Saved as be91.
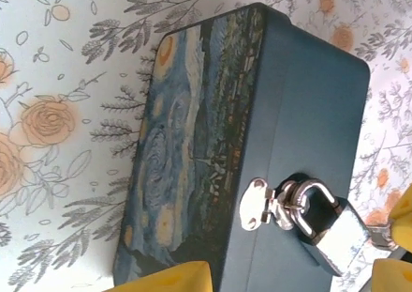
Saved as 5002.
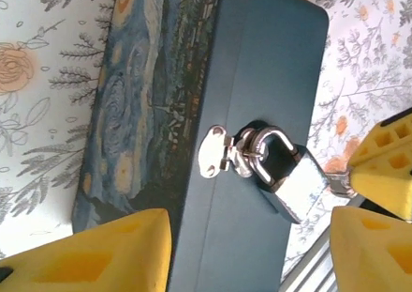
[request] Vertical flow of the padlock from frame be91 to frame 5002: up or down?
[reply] up
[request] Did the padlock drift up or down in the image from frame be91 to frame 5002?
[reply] up
